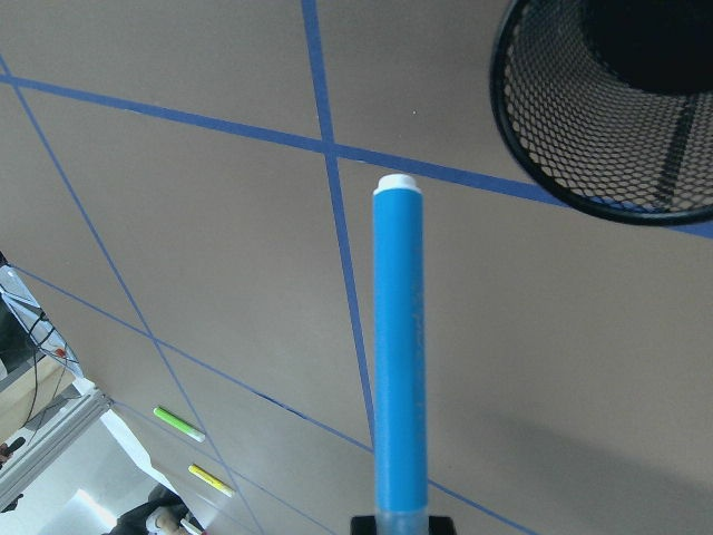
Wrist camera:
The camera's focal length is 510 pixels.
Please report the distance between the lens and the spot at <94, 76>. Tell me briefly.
The spot at <94, 76> is at a depth of 18 inches.
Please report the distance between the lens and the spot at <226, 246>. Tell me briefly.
The spot at <226, 246> is at a depth of 20 inches.
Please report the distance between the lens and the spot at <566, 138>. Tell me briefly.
The spot at <566, 138> is at a depth of 8 inches.
